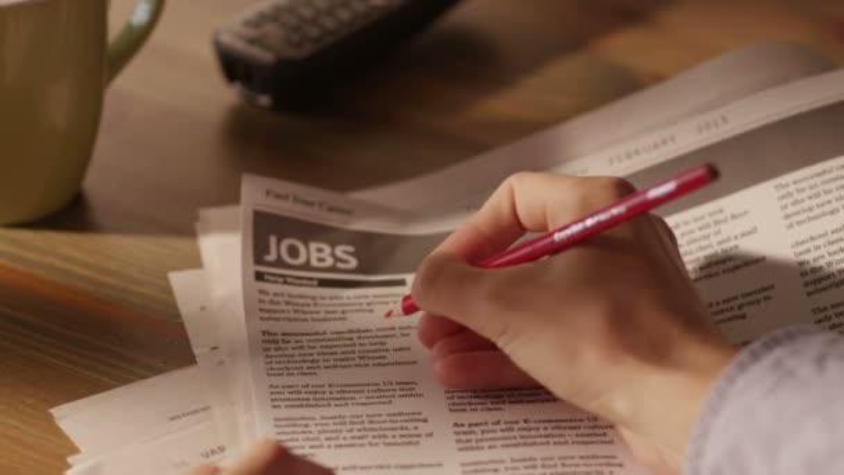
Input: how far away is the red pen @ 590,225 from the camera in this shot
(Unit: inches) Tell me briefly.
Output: The red pen @ 590,225 is at a depth of 25.9 in.
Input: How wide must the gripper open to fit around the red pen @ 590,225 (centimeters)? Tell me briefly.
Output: The true width of the red pen @ 590,225 is 0.7 cm.
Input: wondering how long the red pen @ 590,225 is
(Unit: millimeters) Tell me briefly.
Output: The overall length of the red pen @ 590,225 works out to 135 mm.
